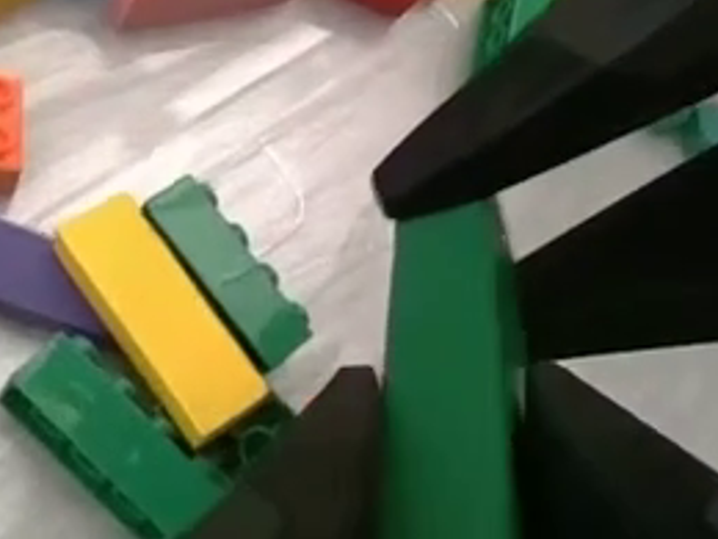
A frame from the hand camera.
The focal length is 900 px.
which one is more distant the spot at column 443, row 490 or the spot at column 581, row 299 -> The spot at column 581, row 299, it's more distant.
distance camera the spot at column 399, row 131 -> 0.360 meters.
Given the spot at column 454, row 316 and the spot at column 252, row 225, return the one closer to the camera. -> Should be the spot at column 454, row 316.
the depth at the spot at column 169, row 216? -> Approximately 0.269 meters.
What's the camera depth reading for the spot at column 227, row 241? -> I'd say 0.274 meters.
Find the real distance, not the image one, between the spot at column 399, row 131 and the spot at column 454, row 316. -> Estimated: 0.256 meters.
